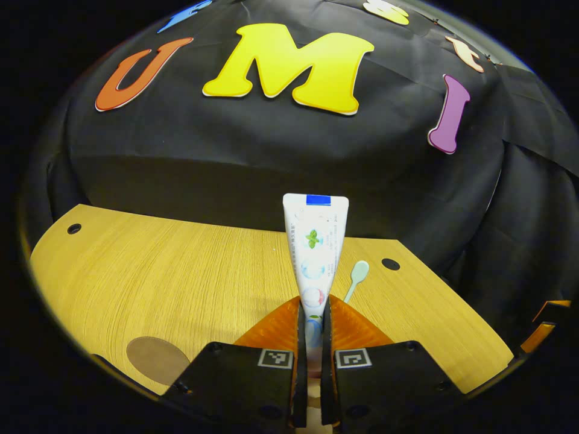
Prompt: Would you say the wooden counter at <186, 283> or the upright toothpaste tube at <315, 240> is farther from the camera?
a. the wooden counter
b. the upright toothpaste tube
Response: a

Prompt: What's the depth to the spot at pixel <220, 230>?
a. 232 mm
b. 472 mm
c. 1952 mm
d. 960 mm
Response: b

Prompt: When you look at this photo, can you tell me which of the two, the spot at pixel <430, 200> or the spot at pixel <180, 126>, is positioned farther away from the camera that took it?
a. the spot at pixel <180, 126>
b. the spot at pixel <430, 200>
Response: b

Prompt: For the spot at pixel <257, 100> and the spot at pixel <212, 189>, whose distance to the camera is larger?
a. the spot at pixel <212, 189>
b. the spot at pixel <257, 100>
Response: a

Prompt: What's the depth of the spot at pixel <310, 172> in this frame?
a. 1403 mm
b. 443 mm
c. 788 mm
Response: b

Prompt: Quick one: depth of the spot at pixel <186, 156>?
a. 384 mm
b. 1470 mm
c. 2878 mm
d. 751 mm
Response: a

Prompt: How distant is the wooden counter at <186, 283> from the upright toothpaste tube at <315, 240>?
a. 156 mm
b. 286 mm
c. 85 mm
d. 46 mm
Response: b

